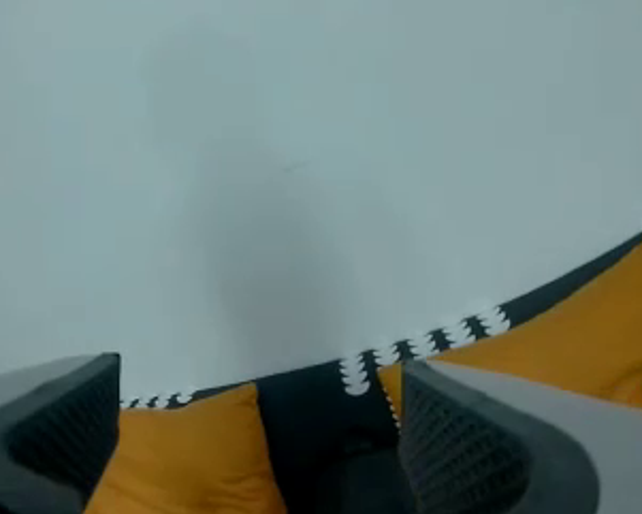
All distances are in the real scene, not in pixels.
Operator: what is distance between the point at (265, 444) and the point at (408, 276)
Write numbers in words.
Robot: Forty centimetres
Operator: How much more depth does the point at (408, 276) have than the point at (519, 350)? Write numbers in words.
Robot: Twelve centimetres
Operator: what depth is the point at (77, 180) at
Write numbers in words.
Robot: Fifty-six centimetres
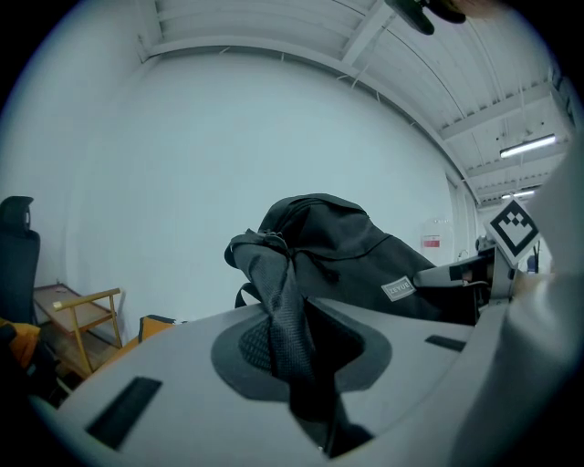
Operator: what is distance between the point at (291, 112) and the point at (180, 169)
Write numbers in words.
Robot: Seventy-three centimetres
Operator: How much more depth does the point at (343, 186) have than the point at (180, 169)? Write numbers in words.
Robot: Twenty-four centimetres
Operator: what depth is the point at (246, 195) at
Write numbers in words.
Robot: Sixty-one centimetres
